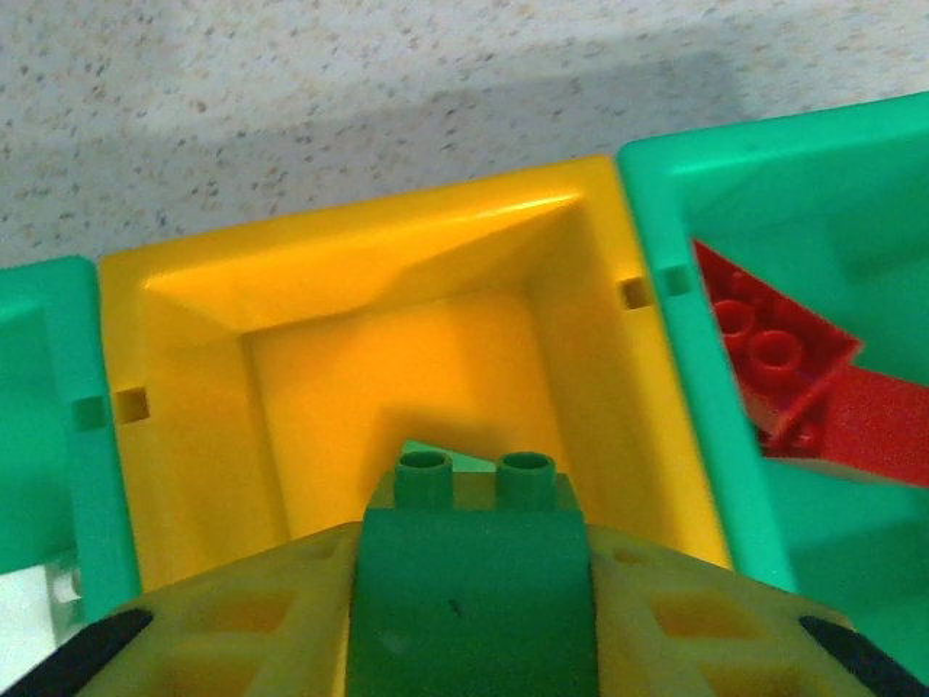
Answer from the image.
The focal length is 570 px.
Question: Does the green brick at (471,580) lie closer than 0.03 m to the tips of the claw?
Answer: Yes

